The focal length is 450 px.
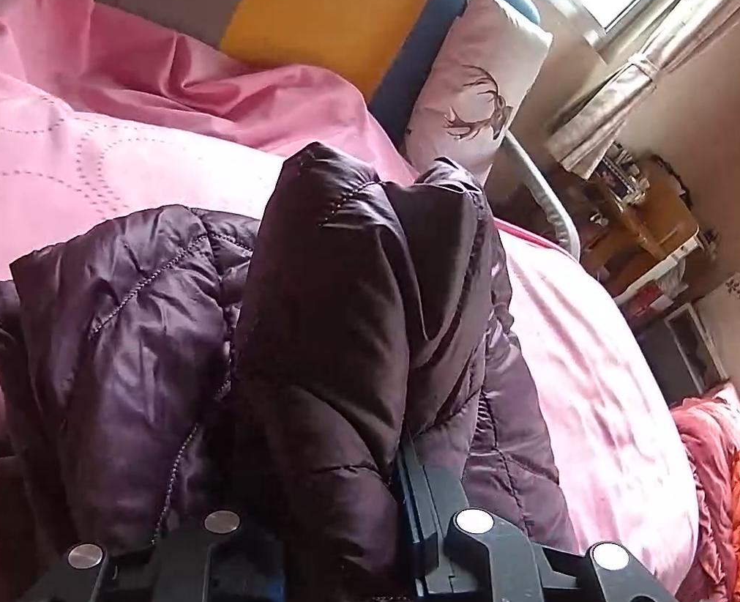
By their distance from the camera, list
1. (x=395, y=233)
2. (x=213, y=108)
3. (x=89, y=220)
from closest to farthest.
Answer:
(x=395, y=233)
(x=89, y=220)
(x=213, y=108)

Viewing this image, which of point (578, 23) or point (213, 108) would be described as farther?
point (578, 23)

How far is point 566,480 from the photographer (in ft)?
1.259

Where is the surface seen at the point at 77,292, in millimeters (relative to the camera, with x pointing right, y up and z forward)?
(-95, 4, 125)

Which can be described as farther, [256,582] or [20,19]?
[20,19]

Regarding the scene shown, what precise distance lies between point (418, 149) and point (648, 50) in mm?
1169

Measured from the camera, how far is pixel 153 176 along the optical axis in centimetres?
29.0

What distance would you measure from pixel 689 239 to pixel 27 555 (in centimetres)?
248.4

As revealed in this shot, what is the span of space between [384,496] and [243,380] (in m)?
0.047

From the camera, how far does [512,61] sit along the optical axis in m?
0.940

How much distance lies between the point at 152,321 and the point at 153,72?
0.734 metres

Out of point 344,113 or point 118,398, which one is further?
point 344,113

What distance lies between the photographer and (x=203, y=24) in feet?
2.297

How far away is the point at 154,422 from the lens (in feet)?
0.385

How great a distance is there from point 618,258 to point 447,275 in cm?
226.5

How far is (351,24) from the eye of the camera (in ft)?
2.738

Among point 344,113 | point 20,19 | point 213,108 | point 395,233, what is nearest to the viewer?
point 395,233

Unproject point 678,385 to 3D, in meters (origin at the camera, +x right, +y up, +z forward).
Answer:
(1.899, -0.483, 2.251)

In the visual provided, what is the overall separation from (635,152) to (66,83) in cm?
236.1

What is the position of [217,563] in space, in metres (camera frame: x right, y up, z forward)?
(-0.030, -0.052, 0.075)

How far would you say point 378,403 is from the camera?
10.5cm

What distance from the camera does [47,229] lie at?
216 mm

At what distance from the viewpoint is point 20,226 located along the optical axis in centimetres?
20.4
